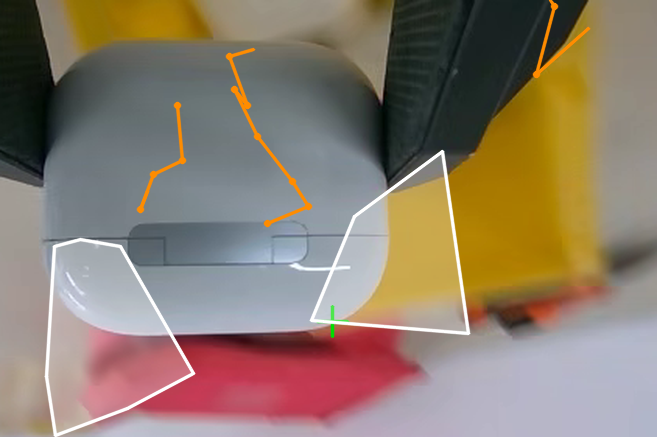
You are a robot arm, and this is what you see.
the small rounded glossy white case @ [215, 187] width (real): 51 mm
